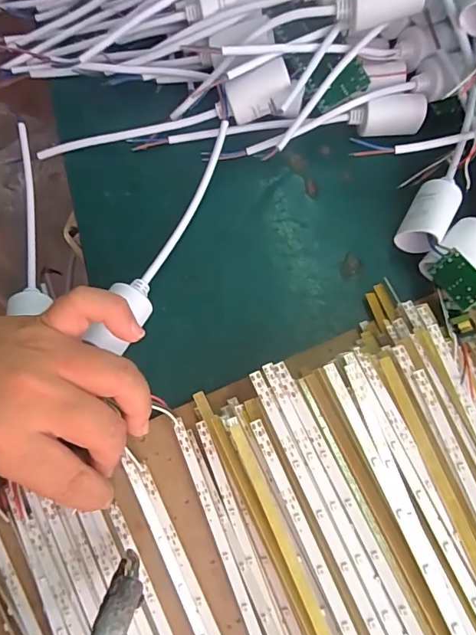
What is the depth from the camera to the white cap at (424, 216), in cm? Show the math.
Opposite edges: (449, 179), (409, 254)
Physical span parallel to the image plane ≈ 5.6 cm
Span in the image = √((449 - 409)² + (254 - 179)²) = 85 px
Focal length ≈ 450 px
Distance from the camera = focal length × physical span / span in the image = 450 × 5.6 / 85 = 29.6 cm
